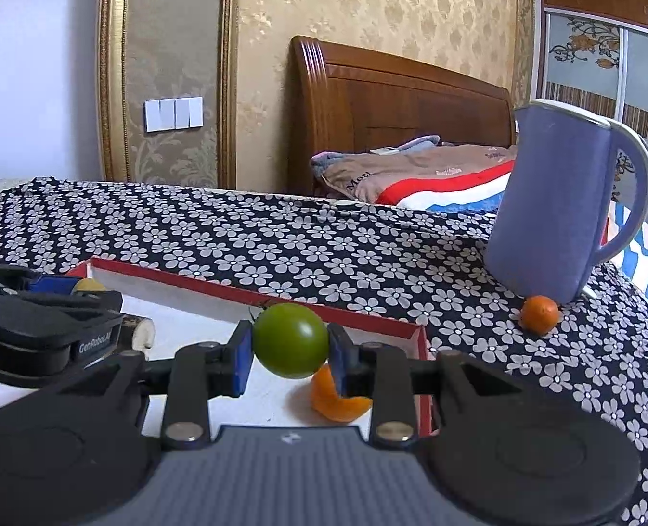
**Is pixel (499, 72) nearer the camera than pixel (447, 58), or is it the reverse? Tell me briefly.**
Pixel (447, 58).

**Is pixel (137, 143) nearer the camera than pixel (449, 163), or is it the reverse? Tell me briefly.**
Pixel (137, 143).

**If I drew a straight line from pixel (447, 58) to pixel (182, 106), how long would it be? In inches, please. A rough figure will do. Tell me briefly.**
About 57 inches, straight-line.

**Depth of pixel (203, 146) from the viewer? In inches, please. A rough figure will do. Tell me briefly.**
It's about 40 inches away.

**Pixel (198, 89) from pixel (203, 146), distance? In inches, please. A rough figure will do. Tell me briefly.**
My estimate is 7 inches.

**Say the depth of pixel (198, 89). In inches, please. A rough figure will do. Tell me briefly.**
Depth: 36 inches.

**Where along the depth axis is pixel (182, 106), counting from the camera? In inches, please. A rough figure will do. Tell me briefly.**
Pixel (182, 106) sits about 36 inches away.

